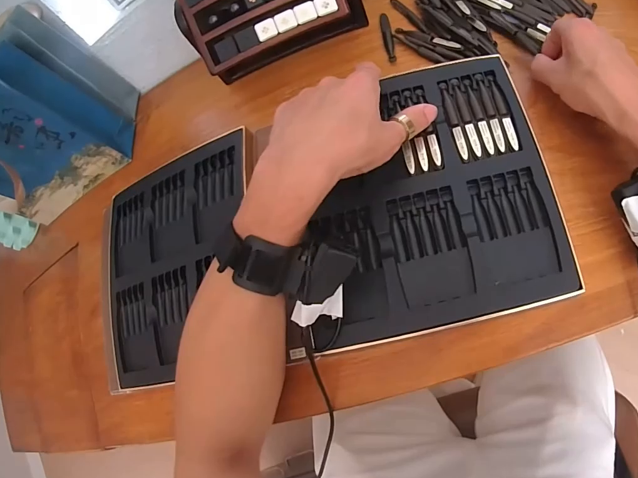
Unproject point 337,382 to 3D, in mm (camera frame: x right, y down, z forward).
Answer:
(12, 122, 315)

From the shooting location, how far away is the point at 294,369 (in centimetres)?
31.9

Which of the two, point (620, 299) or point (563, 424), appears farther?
point (563, 424)

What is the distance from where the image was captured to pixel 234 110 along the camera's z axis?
454 mm

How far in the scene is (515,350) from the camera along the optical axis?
0.264 metres

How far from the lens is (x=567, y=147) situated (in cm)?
28.8

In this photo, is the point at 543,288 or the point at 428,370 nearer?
the point at 543,288

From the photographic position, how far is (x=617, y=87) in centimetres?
20.8

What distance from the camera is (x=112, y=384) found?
0.426m

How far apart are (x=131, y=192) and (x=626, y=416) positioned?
770mm

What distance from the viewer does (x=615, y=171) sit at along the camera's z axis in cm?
27.0

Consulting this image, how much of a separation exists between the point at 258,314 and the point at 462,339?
6.29 inches

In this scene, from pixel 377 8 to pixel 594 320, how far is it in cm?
42.6

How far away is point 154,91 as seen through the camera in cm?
55.5

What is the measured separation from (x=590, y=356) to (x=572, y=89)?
0.383 metres

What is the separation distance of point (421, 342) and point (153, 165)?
412 mm

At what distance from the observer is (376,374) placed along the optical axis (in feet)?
0.989

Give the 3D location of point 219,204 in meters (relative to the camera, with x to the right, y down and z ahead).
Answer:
(-0.107, -0.037, 0.396)

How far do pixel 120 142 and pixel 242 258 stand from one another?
389mm

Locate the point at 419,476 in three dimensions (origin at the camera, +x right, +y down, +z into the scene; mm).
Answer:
(110, 301, 407)
